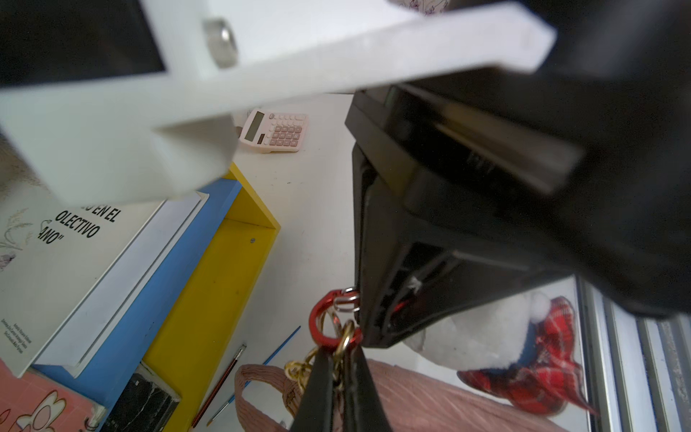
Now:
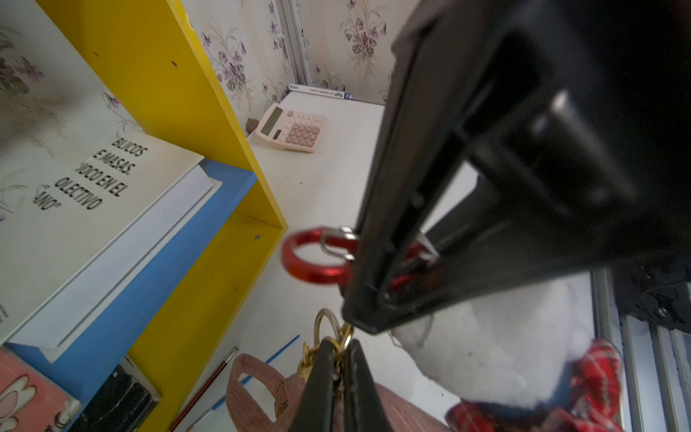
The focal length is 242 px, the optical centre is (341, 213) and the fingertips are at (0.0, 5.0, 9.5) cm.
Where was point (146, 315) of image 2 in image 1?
[153, 326]
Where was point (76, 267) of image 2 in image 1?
[83, 291]
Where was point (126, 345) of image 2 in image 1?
[138, 355]
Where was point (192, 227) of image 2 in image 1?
[186, 240]
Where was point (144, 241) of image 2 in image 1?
[143, 259]
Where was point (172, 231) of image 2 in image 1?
[168, 246]
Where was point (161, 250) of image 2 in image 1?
[160, 265]
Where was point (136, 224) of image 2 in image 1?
[133, 245]
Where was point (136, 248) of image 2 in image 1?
[137, 267]
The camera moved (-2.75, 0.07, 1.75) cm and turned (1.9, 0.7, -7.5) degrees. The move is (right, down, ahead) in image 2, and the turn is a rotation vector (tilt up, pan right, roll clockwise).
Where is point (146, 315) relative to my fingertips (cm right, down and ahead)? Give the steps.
In image 1: (153, 326)
Lens distortion: small, but non-square pixels can throw off triangulation
Estimated depth ≈ 23.4 cm
Right of the camera ≈ -18.9 cm
Down from the camera ≈ 9.3 cm
From the fingertips = (right, down, depth) − fingertips = (-18.9, 9.3, 23.4) − (0.0, 5.0, 9.5) = (-18.9, 4.3, 13.9) cm
Between the fingers? no
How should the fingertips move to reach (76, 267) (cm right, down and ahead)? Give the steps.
In image 1: (83, 291)
Lens distortion: small, but non-square pixels can throw off triangulation
Estimated depth ≈ 21.6 cm
Right of the camera ≈ -23.7 cm
Down from the camera ≈ 4.6 cm
From the fingertips = (right, down, depth) − fingertips = (-23.7, 4.6, 21.6) − (0.0, 5.0, 9.5) = (-23.7, -0.4, 12.1) cm
Between the fingers? no
